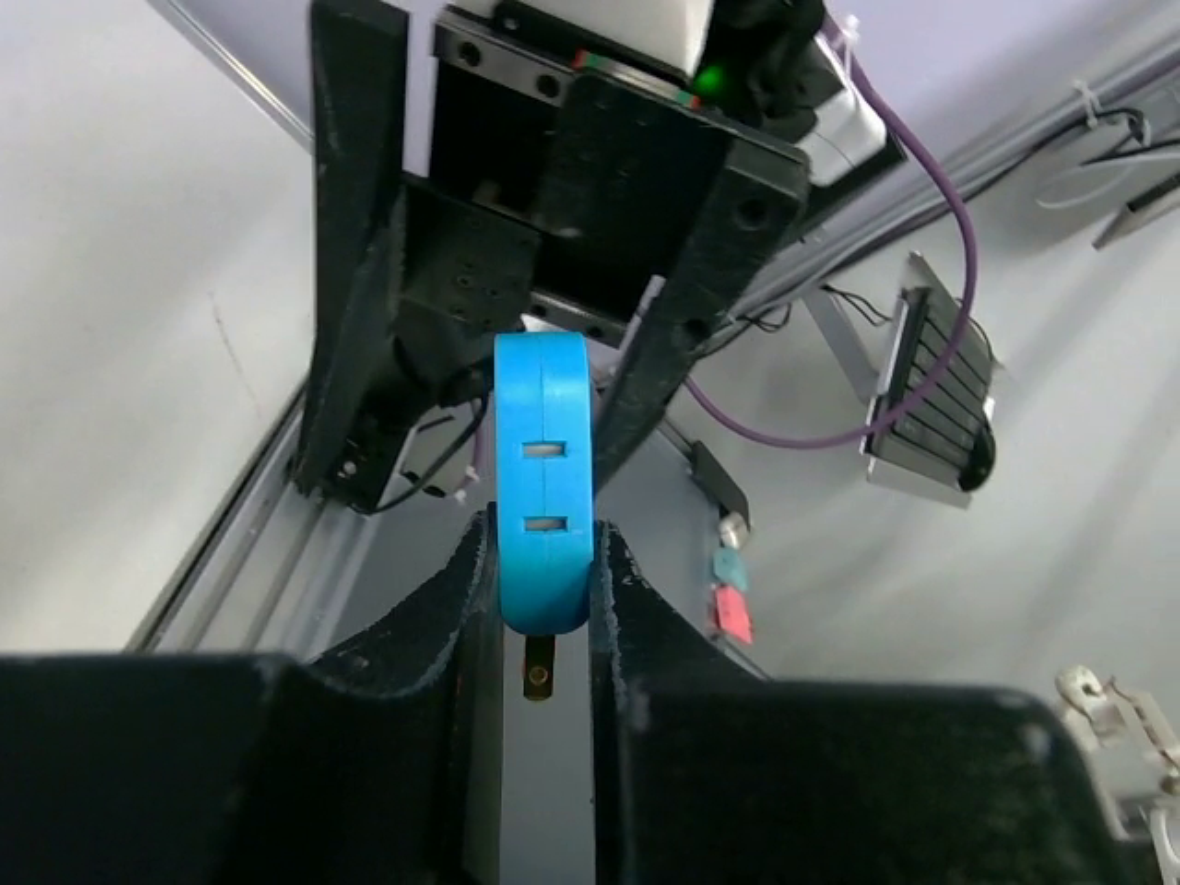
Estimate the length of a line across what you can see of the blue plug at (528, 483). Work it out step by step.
Physical span: about 1.6 cm
Edge pixels: (494, 485), (592, 481)
Span in the image = sqrt((592 - 494)^2 + (485 - 481)^2) = 98 px
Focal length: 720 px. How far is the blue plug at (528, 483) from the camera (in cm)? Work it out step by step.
Distance from the camera = focal length * physical span / span in the image = 720 * 1.6 / 98 = 11.8 cm
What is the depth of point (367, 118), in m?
0.161
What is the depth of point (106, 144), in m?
0.490
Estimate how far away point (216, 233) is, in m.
0.531
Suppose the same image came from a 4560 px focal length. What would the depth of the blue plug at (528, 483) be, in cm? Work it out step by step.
Distance from the camera = focal length * physical span / span in the image = 4560 * 1.6 / 98 = 74.4 cm
